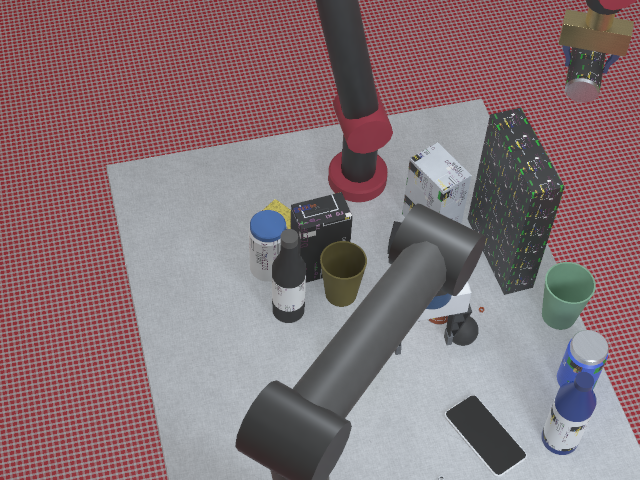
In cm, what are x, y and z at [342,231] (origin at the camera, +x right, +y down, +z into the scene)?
(4.1, -1.5, 213.3)

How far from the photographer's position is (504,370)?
2131 millimetres

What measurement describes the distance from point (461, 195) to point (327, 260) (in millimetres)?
280

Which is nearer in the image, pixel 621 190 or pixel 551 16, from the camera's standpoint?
pixel 621 190

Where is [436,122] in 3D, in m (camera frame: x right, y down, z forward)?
(0.244, -0.246, 2.476)

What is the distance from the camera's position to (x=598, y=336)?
203.5 cm

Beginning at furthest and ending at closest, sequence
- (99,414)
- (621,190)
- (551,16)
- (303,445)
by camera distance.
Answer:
(551,16)
(621,190)
(99,414)
(303,445)

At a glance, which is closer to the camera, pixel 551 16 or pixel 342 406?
pixel 342 406

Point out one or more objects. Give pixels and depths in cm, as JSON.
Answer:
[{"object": "box", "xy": [437, 183], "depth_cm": 215.7}, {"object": "phone", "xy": [485, 436], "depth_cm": 204.4}]

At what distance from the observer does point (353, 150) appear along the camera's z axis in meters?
2.219

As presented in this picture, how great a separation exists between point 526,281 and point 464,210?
0.214m

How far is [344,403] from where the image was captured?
1.536 m

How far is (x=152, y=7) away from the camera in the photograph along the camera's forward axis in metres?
3.993

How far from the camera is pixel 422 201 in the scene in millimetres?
2233

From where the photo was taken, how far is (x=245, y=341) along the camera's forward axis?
2151 mm

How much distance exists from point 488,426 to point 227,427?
0.453 meters

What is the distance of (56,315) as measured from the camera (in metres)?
3.269

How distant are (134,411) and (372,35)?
1.557 metres
